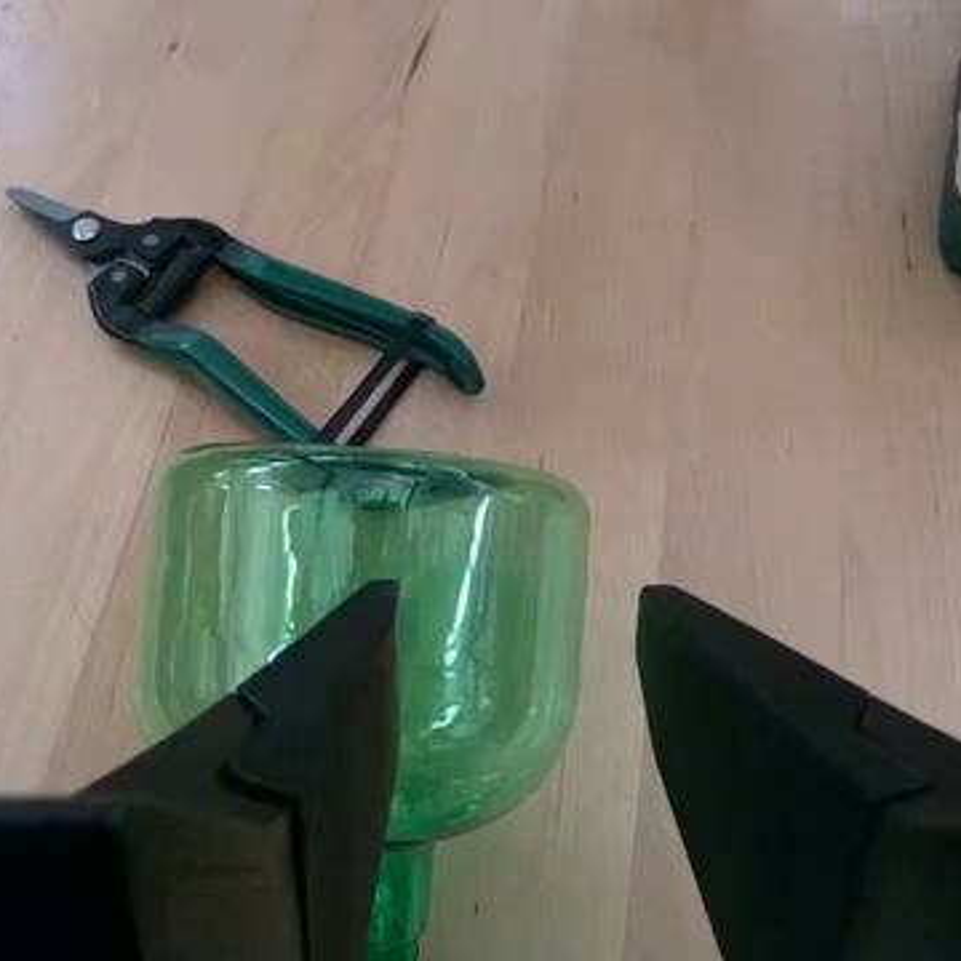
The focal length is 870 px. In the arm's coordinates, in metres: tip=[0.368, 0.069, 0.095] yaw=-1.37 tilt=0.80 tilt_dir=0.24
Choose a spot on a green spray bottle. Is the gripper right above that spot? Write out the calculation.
Green spray bottle: at (489, 633)
Going straight down, the gripper lands at: (528, 675)
Offset right in the picture ≈ -0.005 m
Offset up in the picture ≈ 0.005 m
Picture right, in the arm's axes = (cos(yaw), sin(yaw)) = (cos(-1.37), sin(-1.37)) = (0.199, -0.980)
Picture up, in the arm's axes = (-sin(yaw), cos(yaw)) = (0.980, 0.199)
Move = offset right × picture right + offset up × picture up = -0.005 × (0.199, -0.980) + 0.005 × (0.980, 0.199) = (0.004, 0.006) m
New position = tip + move = (0.368, 0.069) + (0.004, 0.006) = (0.372, 0.075) m
Length of the move = √(0.004² + 0.006²) = 0.007 m
Lined up (within 0.02 m)? 0.007 < 0.02, so yes
